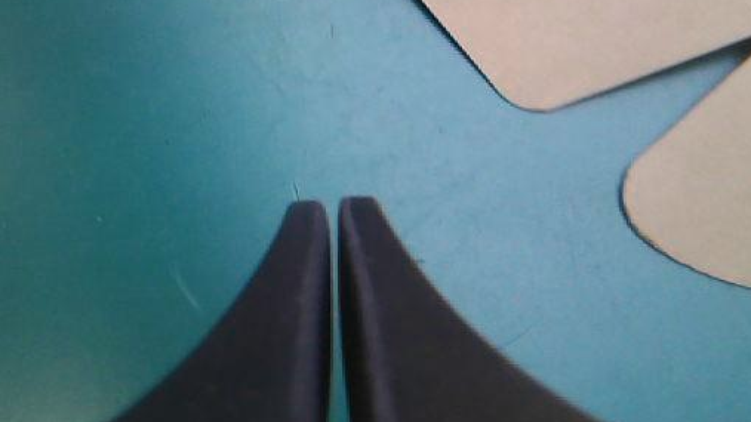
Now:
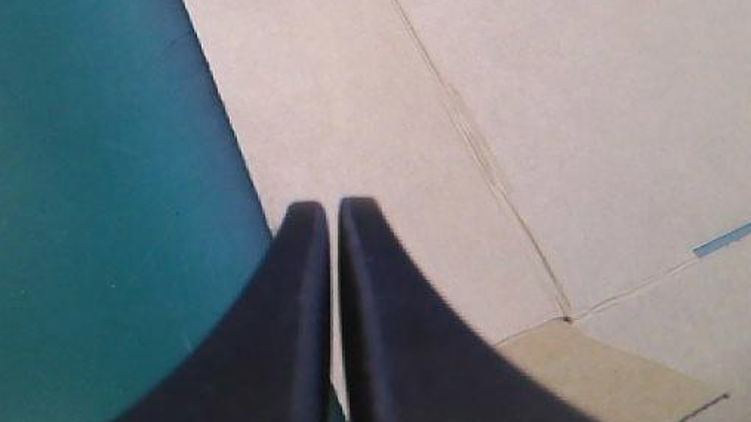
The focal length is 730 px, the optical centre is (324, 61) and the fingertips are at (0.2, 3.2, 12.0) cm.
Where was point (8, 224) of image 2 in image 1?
[2, 150]
